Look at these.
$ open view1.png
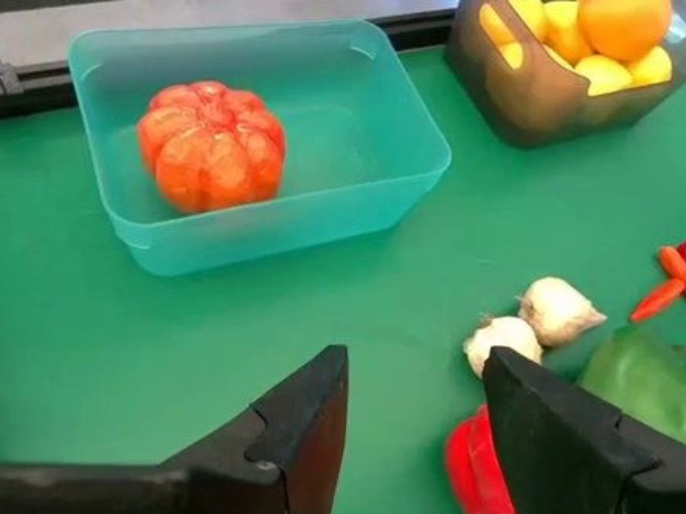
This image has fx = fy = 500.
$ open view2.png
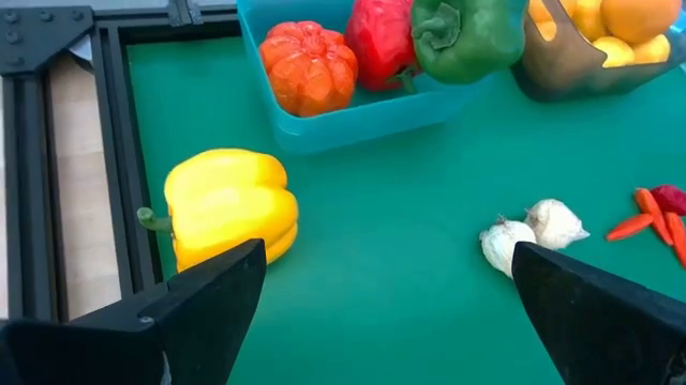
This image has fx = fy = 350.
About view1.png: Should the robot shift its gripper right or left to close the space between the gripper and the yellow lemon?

right

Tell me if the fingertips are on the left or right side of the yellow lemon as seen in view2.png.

left

